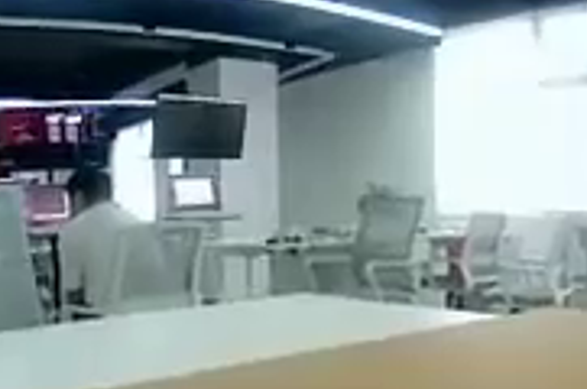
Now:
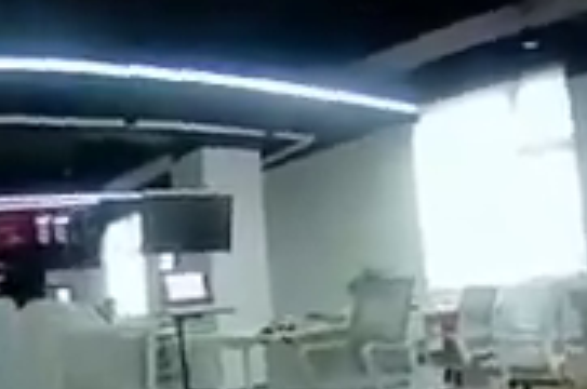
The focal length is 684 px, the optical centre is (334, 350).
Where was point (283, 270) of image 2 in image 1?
[293, 182]
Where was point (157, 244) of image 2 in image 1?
[167, 150]
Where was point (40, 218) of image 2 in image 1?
[51, 117]
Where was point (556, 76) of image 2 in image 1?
[582, 10]
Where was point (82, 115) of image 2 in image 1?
[100, 19]
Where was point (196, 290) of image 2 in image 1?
[204, 196]
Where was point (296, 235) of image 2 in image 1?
[309, 148]
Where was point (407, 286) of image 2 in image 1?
[416, 207]
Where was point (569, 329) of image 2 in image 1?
[575, 266]
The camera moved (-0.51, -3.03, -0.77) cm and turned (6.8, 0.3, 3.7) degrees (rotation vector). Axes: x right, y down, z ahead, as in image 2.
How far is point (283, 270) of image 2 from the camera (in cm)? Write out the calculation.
Match in image 1: (293, 182)
Lens distortion: small
Corrected for the turn = (293, 182) rotated by (-6.8, -0.3, -3.7) degrees = (282, 269)
Shift in x = 282 - 283 = -1 px, too small to triangulate
Depth by eye ≈ 636.5 cm
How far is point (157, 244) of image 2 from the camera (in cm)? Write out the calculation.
Match in image 1: (167, 150)
Lens distortion: too large to triangulate
Depth by eye ≈ 366.9 cm
